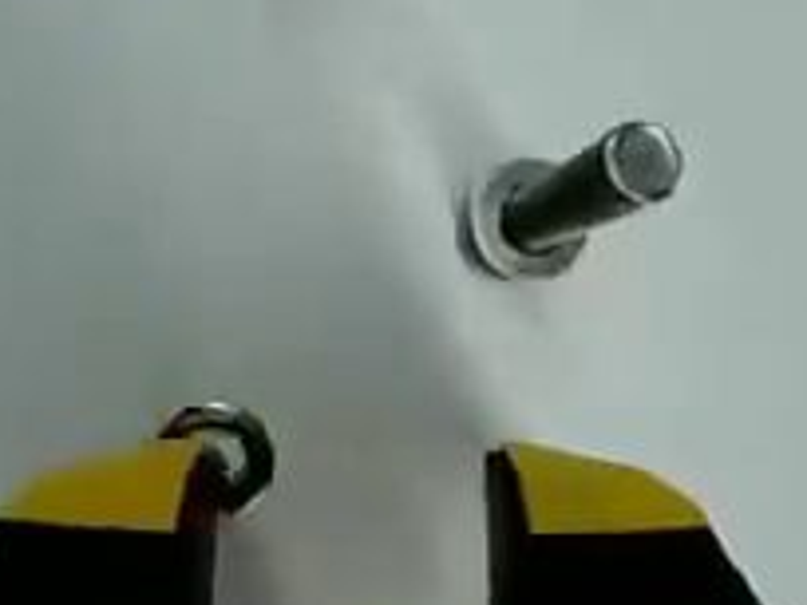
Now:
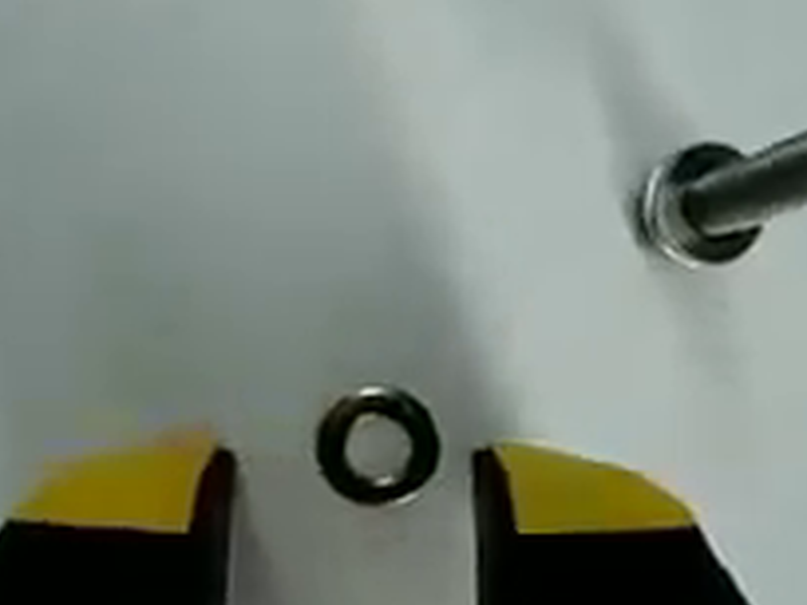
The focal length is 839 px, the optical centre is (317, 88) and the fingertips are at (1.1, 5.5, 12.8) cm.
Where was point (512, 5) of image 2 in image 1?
[334, 29]
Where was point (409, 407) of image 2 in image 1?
[246, 421]
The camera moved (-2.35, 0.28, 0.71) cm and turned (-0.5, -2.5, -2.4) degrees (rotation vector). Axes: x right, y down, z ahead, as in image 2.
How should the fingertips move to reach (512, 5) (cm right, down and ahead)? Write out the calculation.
Match in image 1: (334, 29)
Lens distortion: small
Without the rotation = (334, 29) rotated by (0.5, 2.5, 2.4) degrees = (373, 23)
Shift in x = 373 − 512 = -139 px
Pixels from centre = 373 − 317 = 56 px
Depth = (focal length × move right − pixels from centre × move ahead) / shift = (839 × (-2.35) − 56 × 0.71) / (-139) = (-1971.65 − 39.76) / (-139) = -2011.41 / (-139) = 14.5 cm
Right of the camera = (x − centre x) × depth / focal length = (512 − 317) × 14.5 / 839 = 3.4 cm
Down from the camera = (y − centre y) × depth / focal length = (5 − 88) × 14.5 / 839 = -1.4 cm
From the fingertips = (right, down, depth) − fingertips = (3.4, -1.4, 14.5) − (1.1, 5.5, 12.8) = (2.3, -6.9, 1.7) cm
Would the fingertips close on that exact spot? no
